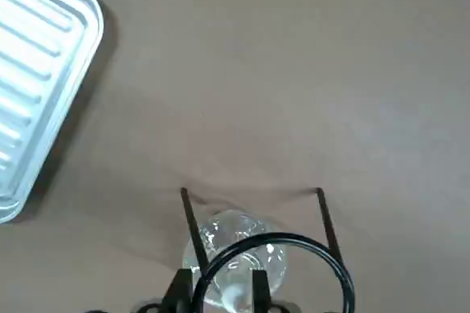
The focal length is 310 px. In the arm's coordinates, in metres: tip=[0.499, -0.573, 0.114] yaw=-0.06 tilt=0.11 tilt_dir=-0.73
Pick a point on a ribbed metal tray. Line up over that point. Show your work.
Ribbed metal tray: at (41, 32)
Spot straight below the gripper: (221, 218)
Offset right in the image ≈ -0.131 m
Offset up in the image ≈ 0.148 m
Image right, in the arm's axes = (cos(yaw), sin(yaw)) = (cos(-0.06), sin(-0.06)) = (0.998, -0.060)
Image up, in the arm's axes = (-sin(yaw), cos(yaw)) = (0.060, 0.998)
Move = offset right × image right + offset up × image up = -0.131 × (0.998, -0.060) + 0.148 × (0.060, 0.998) = (-0.122, 0.156) m
New position = tip + move = (0.499, -0.573) + (-0.122, 0.156) = (0.377, -0.417) m
Length of the move = √((-0.122)² + 0.156²) = 0.198 m
Lined up to begin with (within 0.02 m)? 0.198 ≥ 0.02, so no
